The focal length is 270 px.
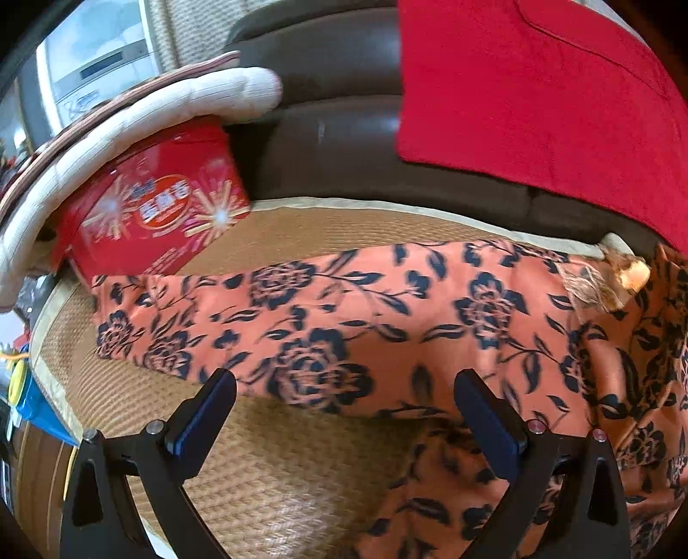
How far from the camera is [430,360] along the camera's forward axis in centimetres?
16.9

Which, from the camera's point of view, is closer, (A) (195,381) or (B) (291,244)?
(A) (195,381)

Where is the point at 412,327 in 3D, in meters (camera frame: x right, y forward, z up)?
(0.052, 0.193, -0.024)

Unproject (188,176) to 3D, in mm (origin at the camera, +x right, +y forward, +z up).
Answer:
(-224, 308, 172)

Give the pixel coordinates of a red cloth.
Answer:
(537, 107)

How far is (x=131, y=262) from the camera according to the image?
0.265 metres

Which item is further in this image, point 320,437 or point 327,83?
point 327,83

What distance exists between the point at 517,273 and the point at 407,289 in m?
0.114

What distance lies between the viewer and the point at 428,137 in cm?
33.0

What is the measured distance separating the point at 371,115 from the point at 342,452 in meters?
0.434

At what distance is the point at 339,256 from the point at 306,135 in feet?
0.881

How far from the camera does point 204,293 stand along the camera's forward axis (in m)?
0.265

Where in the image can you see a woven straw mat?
(279,472)

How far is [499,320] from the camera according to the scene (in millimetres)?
187

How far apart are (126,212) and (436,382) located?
378mm

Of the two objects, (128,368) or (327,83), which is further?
(327,83)

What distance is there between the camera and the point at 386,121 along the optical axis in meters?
0.342

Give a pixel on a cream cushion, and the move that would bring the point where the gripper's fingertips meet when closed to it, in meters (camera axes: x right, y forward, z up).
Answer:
(171, 107), offset (-0.206, 0.077, 0.260)

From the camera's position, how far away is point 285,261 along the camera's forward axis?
11.59 inches

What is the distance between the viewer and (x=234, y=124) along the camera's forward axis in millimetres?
400
